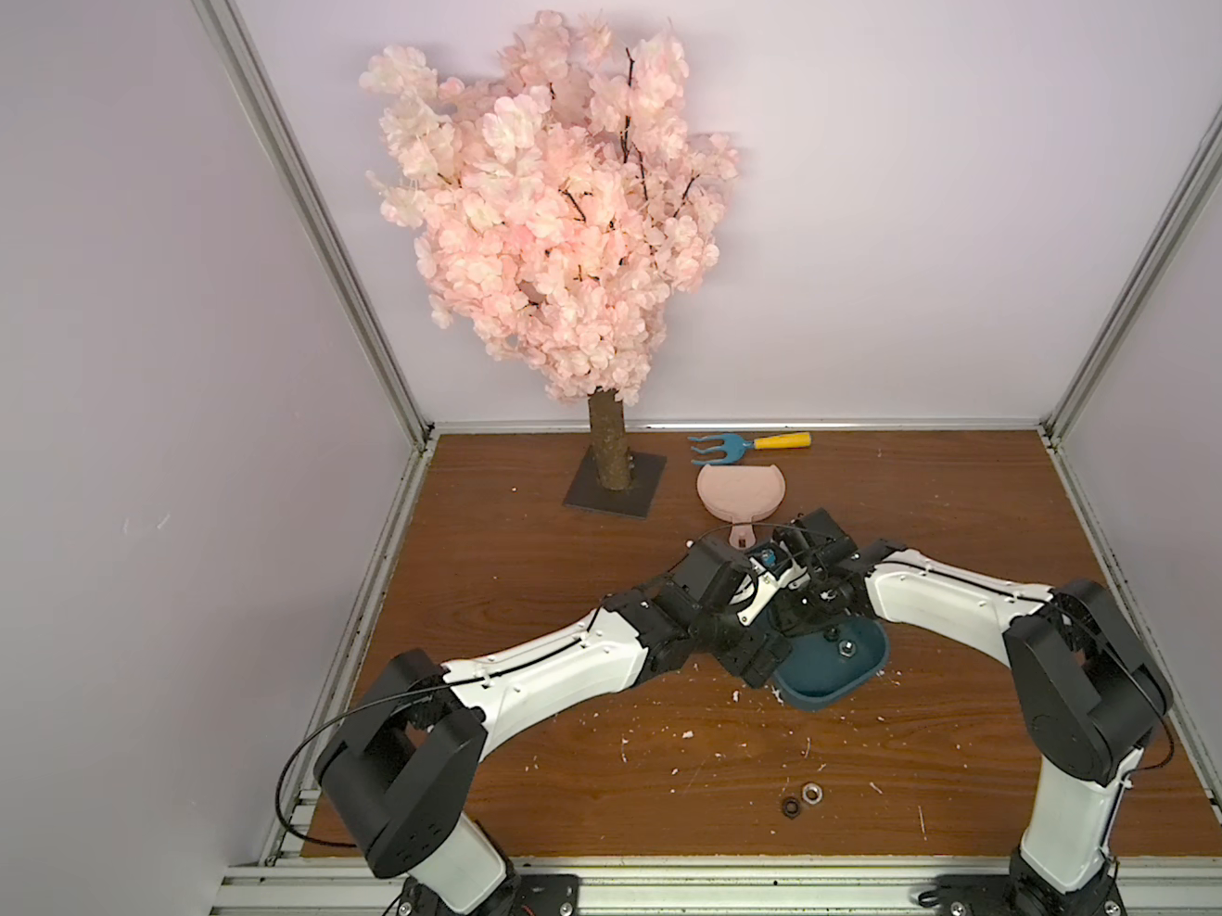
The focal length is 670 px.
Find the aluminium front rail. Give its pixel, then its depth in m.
(635, 910), 0.767 m
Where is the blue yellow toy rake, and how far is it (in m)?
(728, 450), 1.193 m
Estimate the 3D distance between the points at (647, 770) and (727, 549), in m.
0.345
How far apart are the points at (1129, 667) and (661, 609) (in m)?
0.392
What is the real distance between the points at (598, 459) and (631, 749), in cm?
45.2
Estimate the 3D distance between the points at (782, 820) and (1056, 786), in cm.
35.2
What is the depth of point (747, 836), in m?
0.801
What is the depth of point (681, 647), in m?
0.636
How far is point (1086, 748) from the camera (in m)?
0.485
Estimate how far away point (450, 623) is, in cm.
99.3
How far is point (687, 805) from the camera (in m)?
0.829
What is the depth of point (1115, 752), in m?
0.491
